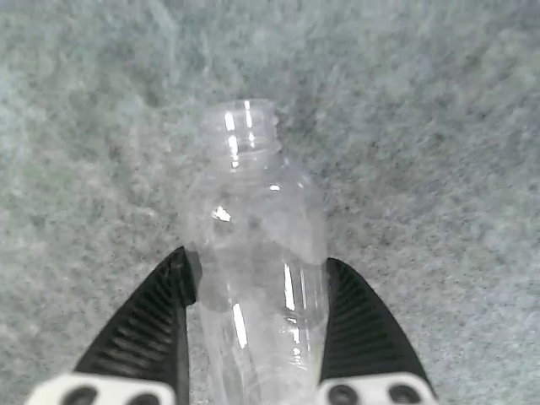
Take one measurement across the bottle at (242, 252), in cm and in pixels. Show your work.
Physical span: about 4.7 cm
Opposite edges: (188, 253), (326, 251)
Span in pixels = sqrt((326 - 188)^2 + (253 - 251)^2) = 138 px
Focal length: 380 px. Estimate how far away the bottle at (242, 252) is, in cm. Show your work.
Distance from the camera = focal length * physical span / span in pixels = 380 * 4.7 / 138 = 12.9 cm
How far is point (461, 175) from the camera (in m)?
0.131
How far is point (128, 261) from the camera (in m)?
0.139
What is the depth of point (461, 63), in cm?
11.7
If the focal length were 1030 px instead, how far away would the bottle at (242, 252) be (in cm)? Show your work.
Distance from the camera = focal length * physical span / span in pixels = 1030 * 4.7 / 138 = 35.1 cm
